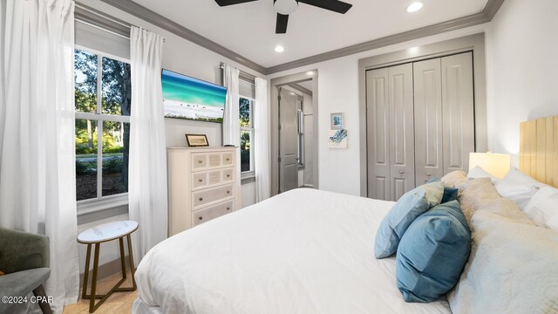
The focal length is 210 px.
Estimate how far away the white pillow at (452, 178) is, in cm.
164.4
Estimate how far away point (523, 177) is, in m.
1.327
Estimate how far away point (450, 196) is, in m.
1.232
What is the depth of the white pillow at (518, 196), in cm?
113.4
